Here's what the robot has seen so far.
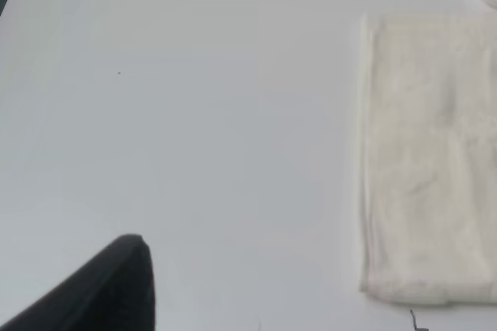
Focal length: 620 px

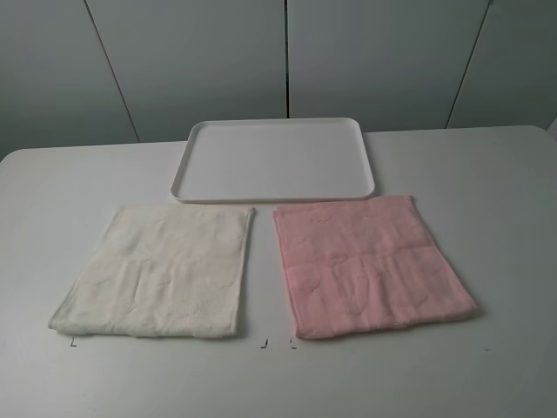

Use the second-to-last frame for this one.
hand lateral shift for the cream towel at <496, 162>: 10.8 centimeters right
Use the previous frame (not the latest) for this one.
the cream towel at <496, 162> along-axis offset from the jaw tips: 25.4 centimeters
